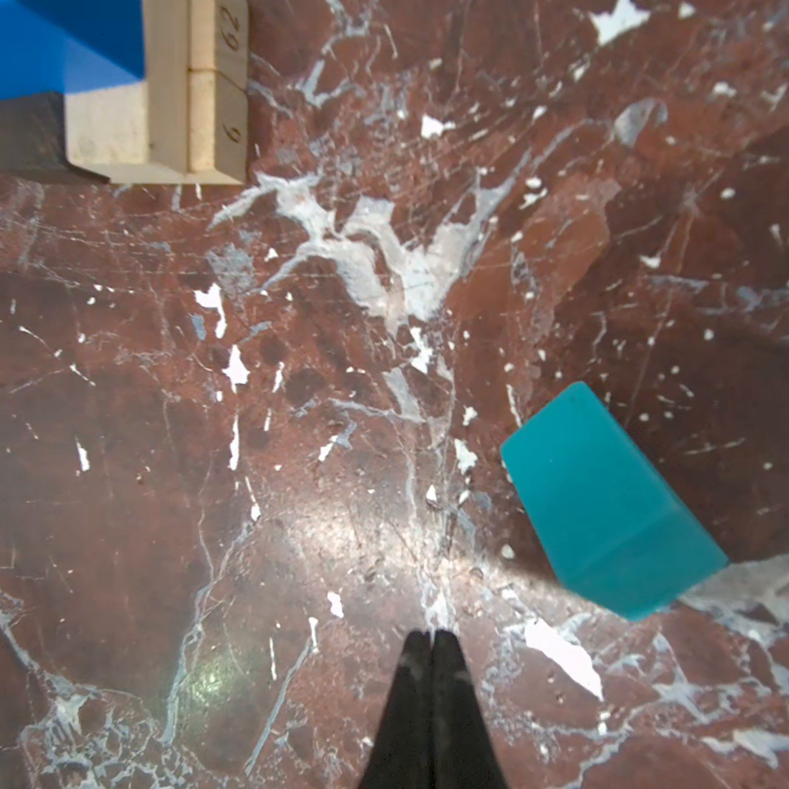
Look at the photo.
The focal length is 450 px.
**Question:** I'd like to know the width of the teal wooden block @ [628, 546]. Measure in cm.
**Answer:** 3.0 cm

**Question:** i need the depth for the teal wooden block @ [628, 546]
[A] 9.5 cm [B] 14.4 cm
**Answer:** A

